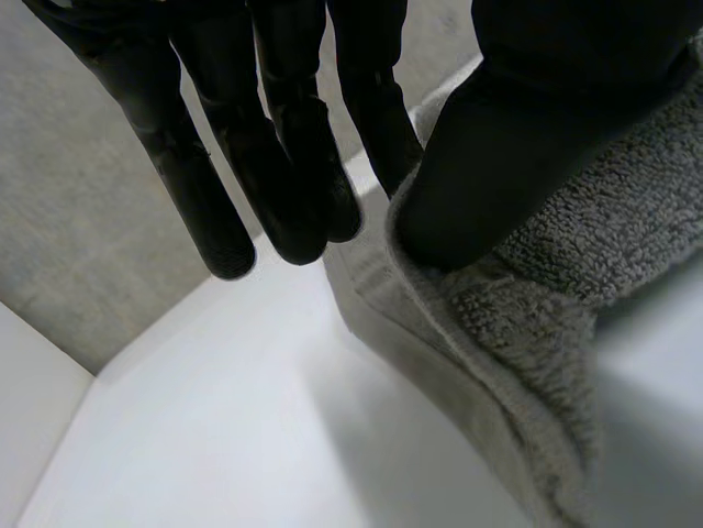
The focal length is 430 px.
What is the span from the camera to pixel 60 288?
0.604 meters

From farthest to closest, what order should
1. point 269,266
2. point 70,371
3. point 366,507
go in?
point 70,371 > point 269,266 > point 366,507

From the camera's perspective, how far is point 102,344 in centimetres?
63.8

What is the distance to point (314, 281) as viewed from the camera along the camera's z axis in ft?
1.231

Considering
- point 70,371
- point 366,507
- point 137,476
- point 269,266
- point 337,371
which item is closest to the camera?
point 366,507

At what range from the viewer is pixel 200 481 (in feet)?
0.809

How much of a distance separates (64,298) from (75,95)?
278 millimetres

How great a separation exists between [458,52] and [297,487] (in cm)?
70.3

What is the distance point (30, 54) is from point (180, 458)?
1.796 feet

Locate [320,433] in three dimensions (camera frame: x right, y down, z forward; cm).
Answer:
(-1.6, 8.2, 21.3)

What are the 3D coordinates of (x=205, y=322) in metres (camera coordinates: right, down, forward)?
(-0.164, 0.062, 0.481)

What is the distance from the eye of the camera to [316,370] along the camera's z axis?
262 millimetres

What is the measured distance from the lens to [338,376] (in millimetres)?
242

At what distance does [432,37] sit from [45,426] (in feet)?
2.454

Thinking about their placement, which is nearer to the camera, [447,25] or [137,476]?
[137,476]

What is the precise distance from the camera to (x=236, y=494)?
0.712ft

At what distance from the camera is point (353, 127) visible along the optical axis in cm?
67.5

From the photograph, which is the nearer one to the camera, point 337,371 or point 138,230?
point 337,371

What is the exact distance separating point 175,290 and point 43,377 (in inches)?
7.69

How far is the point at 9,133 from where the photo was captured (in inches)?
21.47

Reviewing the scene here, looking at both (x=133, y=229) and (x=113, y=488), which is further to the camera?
(x=133, y=229)

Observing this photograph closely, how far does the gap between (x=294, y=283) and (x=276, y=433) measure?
0.183 meters

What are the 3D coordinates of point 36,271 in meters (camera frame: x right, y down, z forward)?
(-0.436, 0.005, 0.589)
